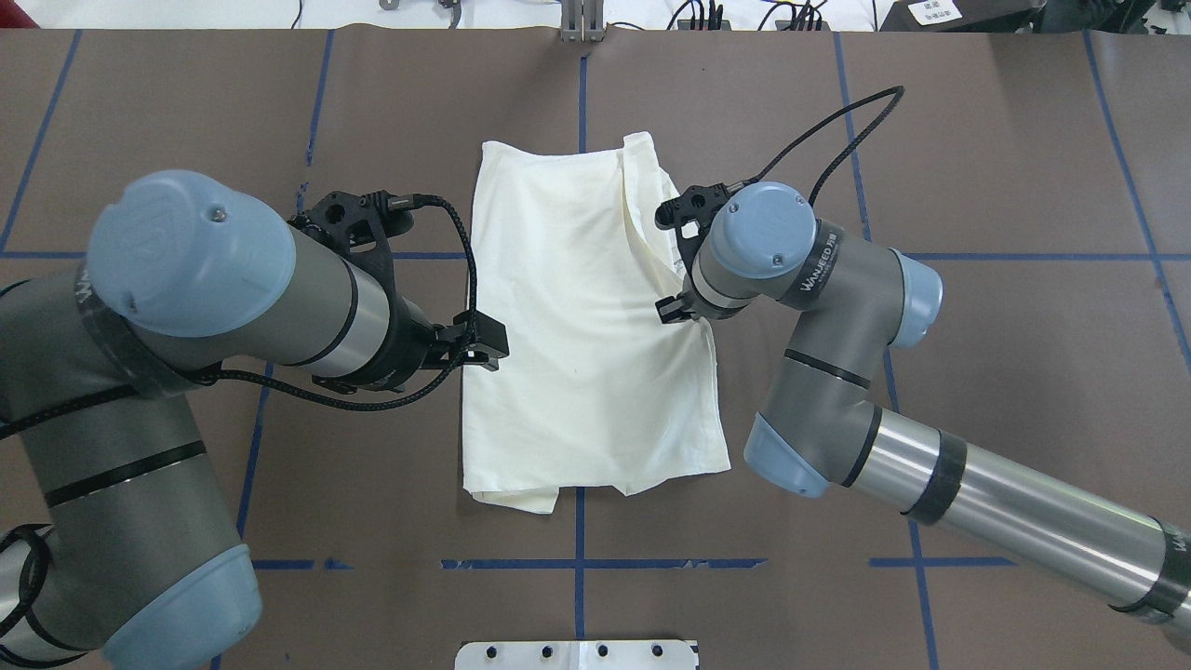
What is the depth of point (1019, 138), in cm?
97.9
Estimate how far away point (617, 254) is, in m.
0.888
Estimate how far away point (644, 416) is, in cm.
79.1
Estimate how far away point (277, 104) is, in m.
0.981
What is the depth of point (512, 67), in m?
1.020
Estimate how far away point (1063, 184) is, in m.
0.946
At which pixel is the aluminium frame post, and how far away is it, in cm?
(581, 20), 99.1 cm
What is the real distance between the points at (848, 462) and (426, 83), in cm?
82.3
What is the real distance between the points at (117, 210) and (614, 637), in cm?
63.0
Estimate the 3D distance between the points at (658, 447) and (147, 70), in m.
0.965
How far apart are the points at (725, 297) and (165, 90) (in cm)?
92.1
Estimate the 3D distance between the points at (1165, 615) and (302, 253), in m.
0.635
